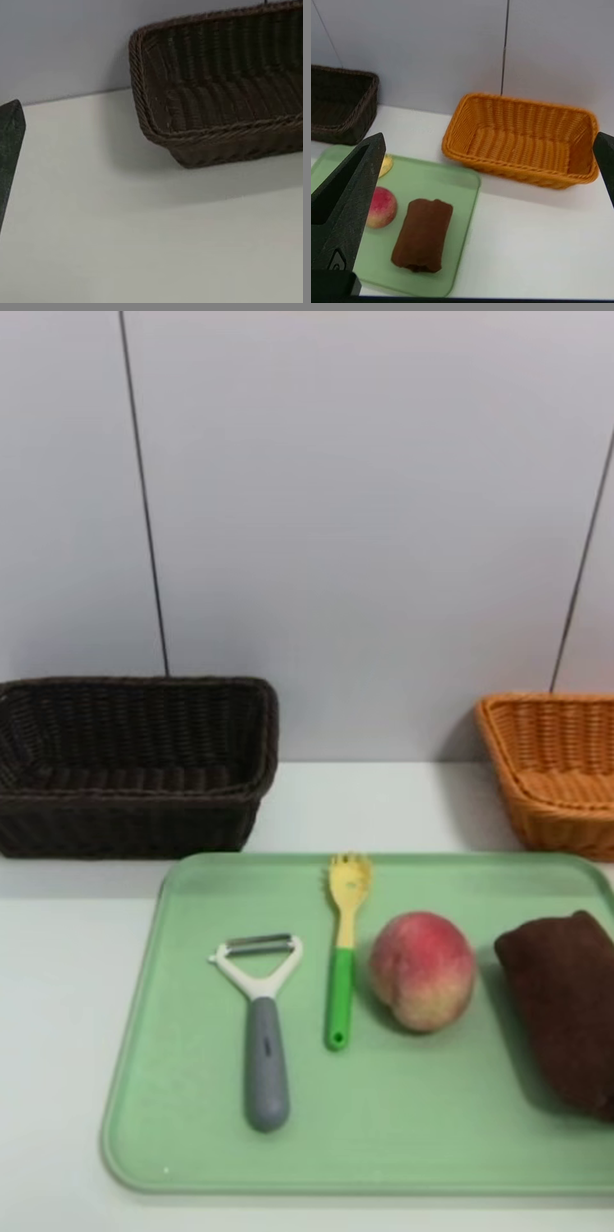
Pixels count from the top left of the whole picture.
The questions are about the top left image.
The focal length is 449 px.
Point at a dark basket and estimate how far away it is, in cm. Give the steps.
Pixel: (269, 76)
Endpoints: (262, 4), (287, 153)
Apparent size = √((287 − 262)² + (153 − 4)²) = 151 px
Actual size ≈ 19.1 cm
Depth = focal length × actual size / apparent size = 449 × 19.1 / 151 = 56.8 cm
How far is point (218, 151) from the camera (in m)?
0.502
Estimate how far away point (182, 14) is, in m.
0.568
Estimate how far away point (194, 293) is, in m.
0.442
